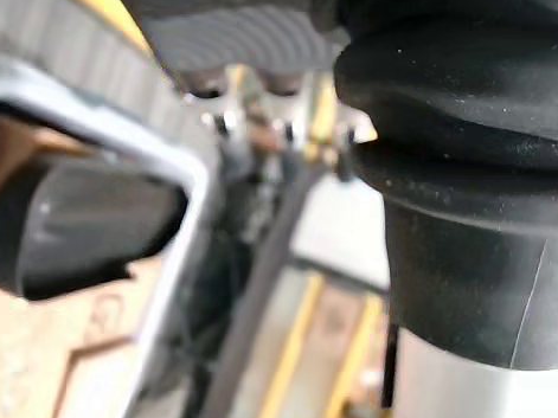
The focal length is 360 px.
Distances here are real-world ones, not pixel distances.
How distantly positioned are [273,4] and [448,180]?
0.053 m

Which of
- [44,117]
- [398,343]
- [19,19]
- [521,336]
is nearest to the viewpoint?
[521,336]

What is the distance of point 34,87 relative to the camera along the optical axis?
1.041 feet

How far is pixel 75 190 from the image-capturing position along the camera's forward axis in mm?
336

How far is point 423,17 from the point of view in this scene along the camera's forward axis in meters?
0.060

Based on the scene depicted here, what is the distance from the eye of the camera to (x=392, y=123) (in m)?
0.068

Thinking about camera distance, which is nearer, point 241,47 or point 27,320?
point 241,47

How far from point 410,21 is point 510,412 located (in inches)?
3.14

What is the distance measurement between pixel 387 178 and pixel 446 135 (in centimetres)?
1.3

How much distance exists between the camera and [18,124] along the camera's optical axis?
316 millimetres

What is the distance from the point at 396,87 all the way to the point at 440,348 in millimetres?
56

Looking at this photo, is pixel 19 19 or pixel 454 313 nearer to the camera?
pixel 454 313

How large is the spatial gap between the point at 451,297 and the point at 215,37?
0.083m

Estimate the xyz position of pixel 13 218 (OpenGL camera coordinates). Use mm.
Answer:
(-204, -9, -294)

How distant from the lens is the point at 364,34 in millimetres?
70

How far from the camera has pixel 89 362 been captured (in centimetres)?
48.7

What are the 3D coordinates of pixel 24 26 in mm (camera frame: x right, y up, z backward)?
(-515, 366, -815)

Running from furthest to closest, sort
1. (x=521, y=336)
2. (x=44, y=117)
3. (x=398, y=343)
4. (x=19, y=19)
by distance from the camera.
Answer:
1. (x=19, y=19)
2. (x=44, y=117)
3. (x=398, y=343)
4. (x=521, y=336)

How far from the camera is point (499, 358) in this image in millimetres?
68

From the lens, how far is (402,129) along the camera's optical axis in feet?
0.221

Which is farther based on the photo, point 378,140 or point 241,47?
point 241,47

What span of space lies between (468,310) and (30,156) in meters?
0.344

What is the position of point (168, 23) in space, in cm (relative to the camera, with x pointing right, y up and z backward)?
(-2.5, 4.2, -9.0)
